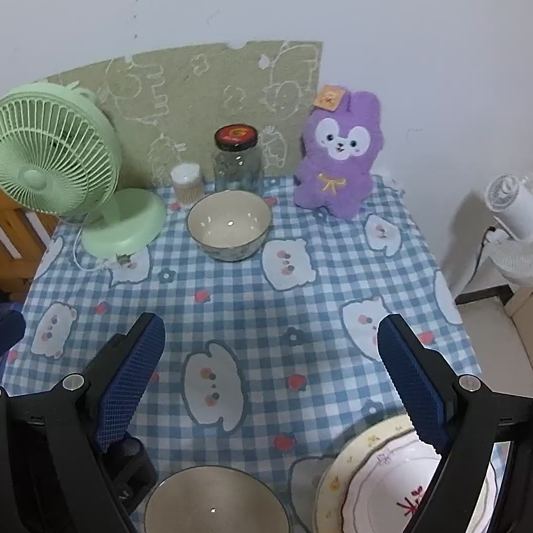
**From the purple plush rabbit, which vertical direction in the image leads to the plain beige bowl @ (228, 223)? Pick up or down.
(A) down (B) up**
A

**Does the plain beige bowl @ (228, 223) appear to the left or to the right of the purple plush rabbit in the frame?
(A) left (B) right**
A

**Check this for me: is the purple plush rabbit narrower than 8 inches?
(A) Yes (B) No**
A

